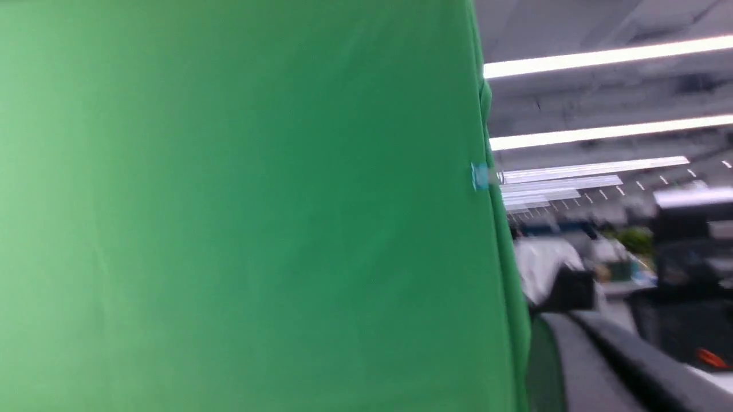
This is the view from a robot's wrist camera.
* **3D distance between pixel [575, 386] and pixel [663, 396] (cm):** 1.4
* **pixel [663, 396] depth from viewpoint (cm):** 8.5
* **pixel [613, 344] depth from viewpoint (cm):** 10.2
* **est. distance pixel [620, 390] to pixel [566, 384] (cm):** 0.9
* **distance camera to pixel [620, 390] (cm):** 8.7
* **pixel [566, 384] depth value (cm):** 8.8
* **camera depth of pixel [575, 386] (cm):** 8.7
